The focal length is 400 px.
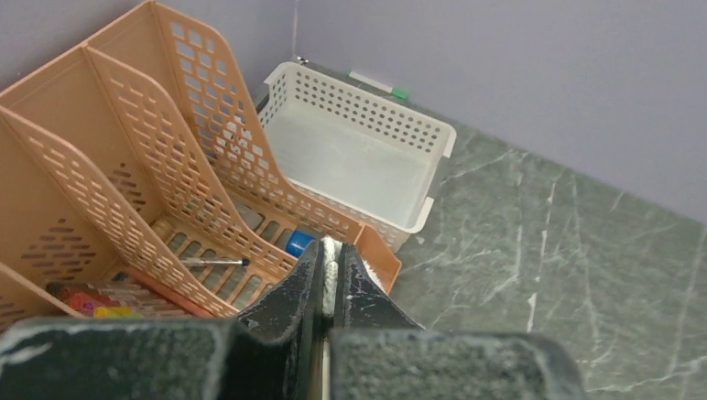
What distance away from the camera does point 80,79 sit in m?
0.328

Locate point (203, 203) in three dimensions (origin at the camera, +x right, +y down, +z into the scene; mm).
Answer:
(-170, 4, 448)

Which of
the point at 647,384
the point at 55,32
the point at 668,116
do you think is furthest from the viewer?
the point at 668,116

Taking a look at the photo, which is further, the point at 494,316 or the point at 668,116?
the point at 668,116

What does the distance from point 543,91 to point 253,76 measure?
1.568 ft

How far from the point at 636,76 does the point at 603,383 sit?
42.7 cm

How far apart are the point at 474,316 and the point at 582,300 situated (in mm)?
172

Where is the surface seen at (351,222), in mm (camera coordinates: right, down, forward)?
(-3, 28, 488)

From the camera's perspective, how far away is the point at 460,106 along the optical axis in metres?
0.717

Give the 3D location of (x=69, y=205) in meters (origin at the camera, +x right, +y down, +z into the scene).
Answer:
(-0.272, 0.005, 0.375)

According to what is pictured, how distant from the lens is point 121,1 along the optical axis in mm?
363

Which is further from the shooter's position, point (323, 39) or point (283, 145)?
point (323, 39)

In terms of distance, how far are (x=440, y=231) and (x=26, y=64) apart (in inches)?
19.97

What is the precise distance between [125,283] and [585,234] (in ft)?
2.193

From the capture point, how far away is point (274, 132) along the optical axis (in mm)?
650

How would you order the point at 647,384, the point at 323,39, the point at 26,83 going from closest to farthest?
the point at 26,83 < the point at 647,384 < the point at 323,39

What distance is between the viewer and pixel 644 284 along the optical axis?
23.46 inches

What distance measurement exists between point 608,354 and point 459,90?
0.463 m

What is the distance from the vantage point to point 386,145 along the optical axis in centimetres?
66.9

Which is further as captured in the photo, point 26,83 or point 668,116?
point 668,116

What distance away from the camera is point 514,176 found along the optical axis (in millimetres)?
678

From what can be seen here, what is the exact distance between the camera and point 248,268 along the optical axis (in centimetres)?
51.4

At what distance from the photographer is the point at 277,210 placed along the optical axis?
0.556m
